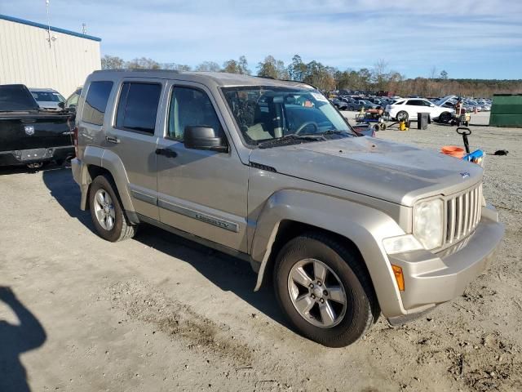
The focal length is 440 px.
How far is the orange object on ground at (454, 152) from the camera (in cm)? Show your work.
Edge pixels: (441, 147), (465, 154)
Physical span ≈ 31.4 cm
Apparent span = √((465 − 441)² + (154 − 147)²) = 25 px
Distance from the camera = focal length × physical span / apparent span = 440 × 31.4 / 25 = 552.6 cm
